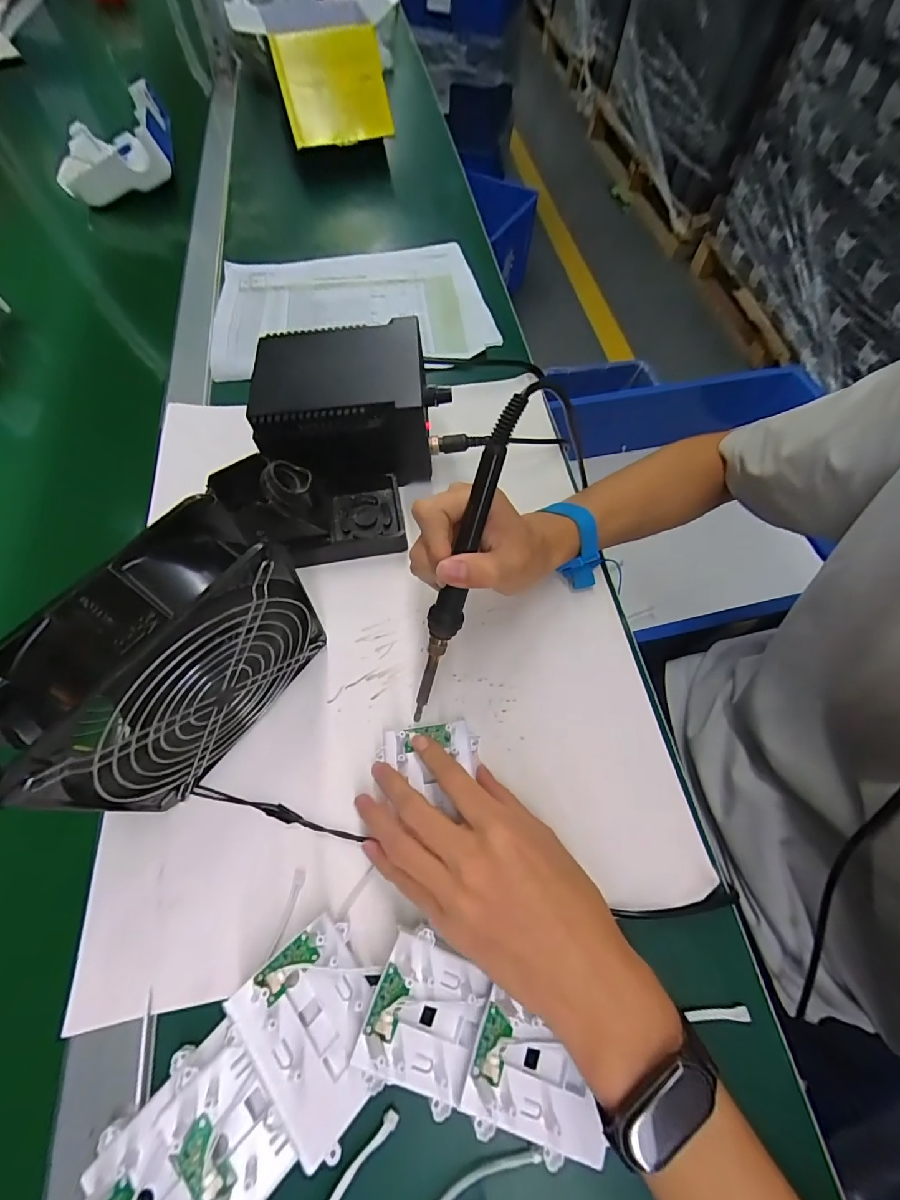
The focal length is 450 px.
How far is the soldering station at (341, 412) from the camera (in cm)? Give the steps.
Edges: (248, 395), (436, 395)
Real size across the view: about 16.8 cm
Size in the image = 436 - 248 = 188 px
Depth = focal length * real size / size in the image = 450 * 16.8 / 188 = 40.2 cm
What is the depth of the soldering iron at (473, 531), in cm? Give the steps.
Edges: (521, 390), (414, 721)
Real size across the view: about 21.3 cm
Size in the image = sqrt((521 - 414)^2 + (721 - 390)^2) = 348 px
Depth = focal length * real size / size in the image = 450 * 21.3 / 348 = 27.5 cm
